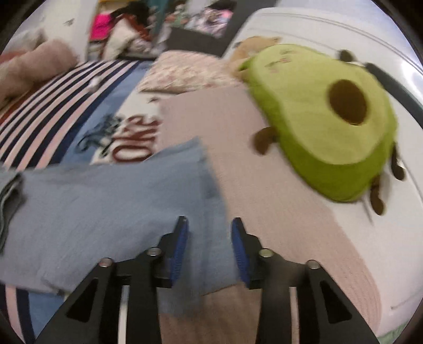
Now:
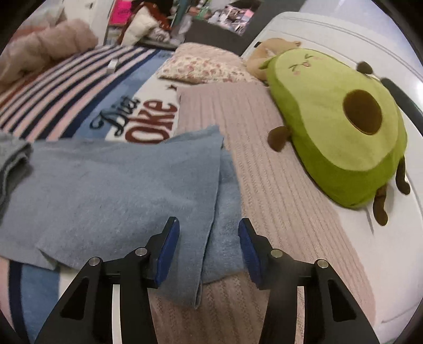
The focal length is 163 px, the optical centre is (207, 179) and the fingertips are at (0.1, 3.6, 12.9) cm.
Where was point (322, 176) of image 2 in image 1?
[311, 173]
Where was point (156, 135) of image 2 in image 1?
[140, 152]
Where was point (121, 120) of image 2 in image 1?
[106, 140]
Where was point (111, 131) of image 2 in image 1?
[97, 153]
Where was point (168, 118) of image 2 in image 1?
[151, 133]
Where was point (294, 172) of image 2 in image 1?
[282, 174]
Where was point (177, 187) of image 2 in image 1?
[162, 204]
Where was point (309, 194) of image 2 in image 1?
[299, 193]
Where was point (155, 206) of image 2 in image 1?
[141, 225]
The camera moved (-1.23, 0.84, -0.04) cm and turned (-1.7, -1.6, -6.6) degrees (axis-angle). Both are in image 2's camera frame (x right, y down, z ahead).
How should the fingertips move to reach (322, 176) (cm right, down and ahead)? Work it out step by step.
Same point in image 1: (311, 173)
Lens distortion: too large to triangulate
Depth by eye ≈ 21.1 cm
Right of the camera ≈ 18.1 cm
Down from the camera ≈ -0.5 cm
Offset = (right, down, depth) - fingertips = (18.1, -0.5, 21.1) - (0.1, 3.6, 12.9) = (18.0, -4.1, 8.2) cm
Would closing now pinch that exact spot? no
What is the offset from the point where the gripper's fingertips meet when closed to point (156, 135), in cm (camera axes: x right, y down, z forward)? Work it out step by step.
Same point in image 1: (140, 152)
Lens distortion: small
Without the rotation = (140, 152) rotated by (1.7, 1.6, 6.6) degrees = (149, 140)
Parallax in x = 149 - 156 = -7 px, too small to triangulate
Depth by eye ≈ 27.5 cm
Right of the camera ≈ -9.1 cm
Down from the camera ≈ -7.9 cm
Offset = (right, down, depth) - fingertips = (-9.1, -7.9, 27.5) - (0.1, 3.6, 12.9) = (-9.2, -11.5, 14.6) cm
Would closing now pinch that exact spot? no
